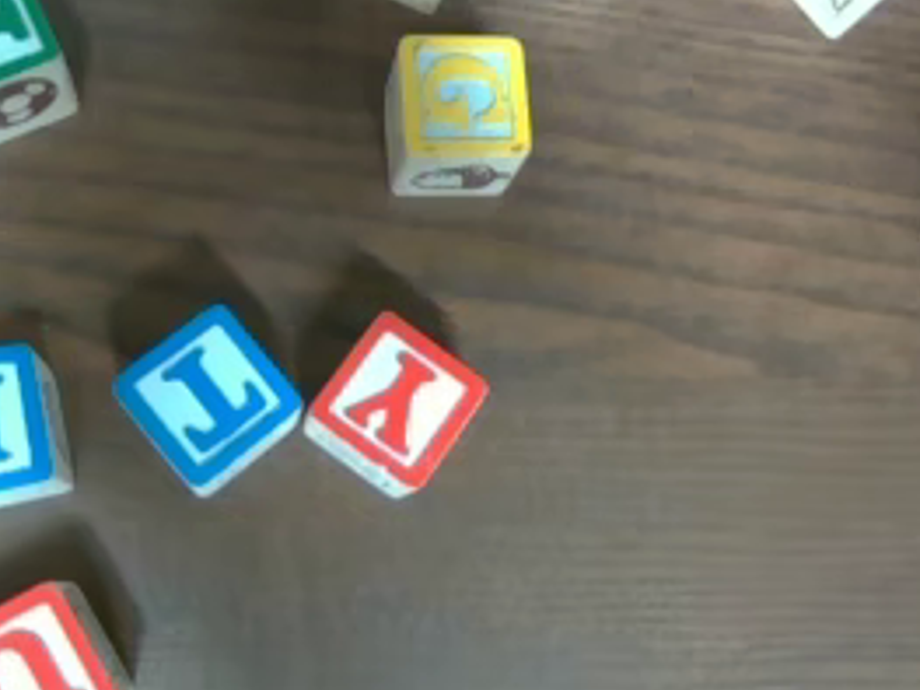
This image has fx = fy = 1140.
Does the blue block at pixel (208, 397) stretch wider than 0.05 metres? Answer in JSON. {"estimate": false}
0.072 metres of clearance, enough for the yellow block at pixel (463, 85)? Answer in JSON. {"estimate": true}
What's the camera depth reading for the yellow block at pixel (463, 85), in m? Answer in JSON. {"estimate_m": 0.269}
